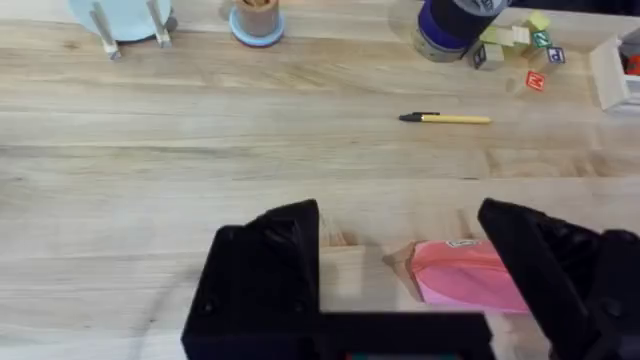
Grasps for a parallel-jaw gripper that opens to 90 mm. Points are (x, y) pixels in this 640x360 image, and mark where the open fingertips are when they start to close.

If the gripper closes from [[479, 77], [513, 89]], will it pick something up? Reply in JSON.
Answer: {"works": false, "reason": "finger_hits_object"}

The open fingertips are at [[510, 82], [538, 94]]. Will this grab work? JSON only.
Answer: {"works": true}

